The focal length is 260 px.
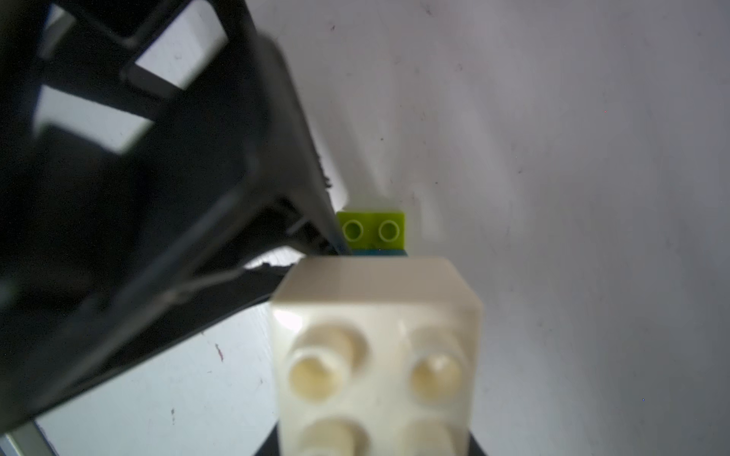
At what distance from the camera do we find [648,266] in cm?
13.9

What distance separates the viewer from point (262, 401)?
0.146m

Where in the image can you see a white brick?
(375, 316)

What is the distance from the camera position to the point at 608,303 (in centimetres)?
14.1

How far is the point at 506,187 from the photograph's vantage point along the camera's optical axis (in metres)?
0.132

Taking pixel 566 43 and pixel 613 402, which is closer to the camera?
pixel 566 43

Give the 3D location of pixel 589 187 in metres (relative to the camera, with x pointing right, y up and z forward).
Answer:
(0.117, 0.019, 0.133)

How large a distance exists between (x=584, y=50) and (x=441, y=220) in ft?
0.340

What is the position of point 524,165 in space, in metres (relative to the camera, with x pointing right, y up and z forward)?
(0.082, 0.030, 0.131)

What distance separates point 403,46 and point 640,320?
18.8 centimetres

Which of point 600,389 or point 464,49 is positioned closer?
point 464,49

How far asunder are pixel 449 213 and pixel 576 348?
0.103 meters

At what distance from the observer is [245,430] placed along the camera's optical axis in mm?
148

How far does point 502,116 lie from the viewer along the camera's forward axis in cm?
12.8

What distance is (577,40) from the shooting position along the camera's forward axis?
0.410ft

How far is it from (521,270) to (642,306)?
0.072 m

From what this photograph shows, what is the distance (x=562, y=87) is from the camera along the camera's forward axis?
12.7 cm
